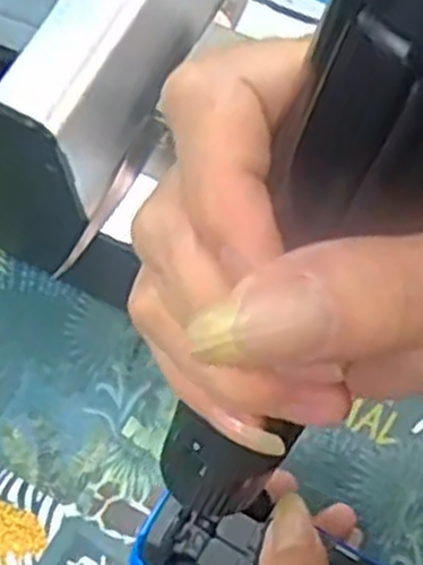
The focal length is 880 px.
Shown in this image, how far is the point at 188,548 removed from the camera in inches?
11.54

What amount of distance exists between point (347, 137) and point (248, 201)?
23 mm

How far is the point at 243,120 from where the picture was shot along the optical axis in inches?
6.68

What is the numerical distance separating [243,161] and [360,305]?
0.117 ft

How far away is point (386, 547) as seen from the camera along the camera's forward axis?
35.8 cm

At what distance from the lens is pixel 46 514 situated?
37.0 cm

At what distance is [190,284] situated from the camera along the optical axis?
0.597 ft

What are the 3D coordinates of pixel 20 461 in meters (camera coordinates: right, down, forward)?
(-0.083, 0.078, 0.379)

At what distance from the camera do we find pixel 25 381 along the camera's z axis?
0.39 m

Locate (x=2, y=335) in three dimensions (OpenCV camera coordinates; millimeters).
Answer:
(-95, 24, 402)

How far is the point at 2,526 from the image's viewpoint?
36.8cm

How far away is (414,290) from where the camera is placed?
0.16 metres

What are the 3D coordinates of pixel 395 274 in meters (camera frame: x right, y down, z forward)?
(0.033, -0.001, 0.158)

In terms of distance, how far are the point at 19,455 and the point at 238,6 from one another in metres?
0.21

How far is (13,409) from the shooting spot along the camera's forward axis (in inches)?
15.28
